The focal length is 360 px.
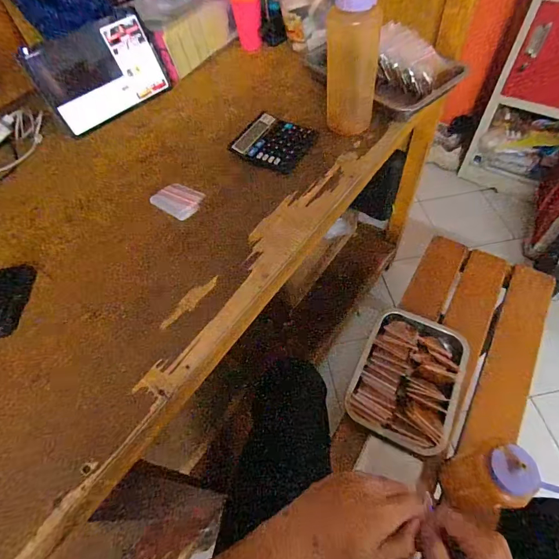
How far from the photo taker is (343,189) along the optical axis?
0.58 meters

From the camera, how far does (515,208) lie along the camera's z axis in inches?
61.17

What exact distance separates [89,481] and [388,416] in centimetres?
48.4

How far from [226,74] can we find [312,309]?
2.383 ft

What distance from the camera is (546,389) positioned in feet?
4.11

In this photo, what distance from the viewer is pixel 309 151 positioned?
0.63m

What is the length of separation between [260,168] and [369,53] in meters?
0.25

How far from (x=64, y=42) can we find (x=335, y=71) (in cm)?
56.3

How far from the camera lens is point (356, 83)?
1.945 feet

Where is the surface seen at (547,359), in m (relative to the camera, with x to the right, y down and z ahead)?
(0.965, 0.286, 1.269)

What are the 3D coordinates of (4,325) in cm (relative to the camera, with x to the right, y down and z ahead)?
(-36.8, 6.1, 48.7)

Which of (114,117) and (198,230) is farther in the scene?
(114,117)

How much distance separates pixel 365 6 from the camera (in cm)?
49.3

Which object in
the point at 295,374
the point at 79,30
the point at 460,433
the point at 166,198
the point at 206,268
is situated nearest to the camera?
the point at 206,268

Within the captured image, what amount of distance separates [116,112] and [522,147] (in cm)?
151.8

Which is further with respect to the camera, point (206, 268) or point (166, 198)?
point (166, 198)

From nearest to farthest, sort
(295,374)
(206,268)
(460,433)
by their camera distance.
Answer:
(206,268) < (460,433) < (295,374)

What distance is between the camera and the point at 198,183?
2.030ft

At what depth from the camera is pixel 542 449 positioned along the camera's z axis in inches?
41.85

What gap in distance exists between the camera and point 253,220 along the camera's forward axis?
55.9cm

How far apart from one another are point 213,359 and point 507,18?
1.66 m

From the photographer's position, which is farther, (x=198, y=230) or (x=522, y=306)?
(x=522, y=306)

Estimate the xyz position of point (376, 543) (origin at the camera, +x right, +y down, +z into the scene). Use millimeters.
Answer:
(84, 227, 314)
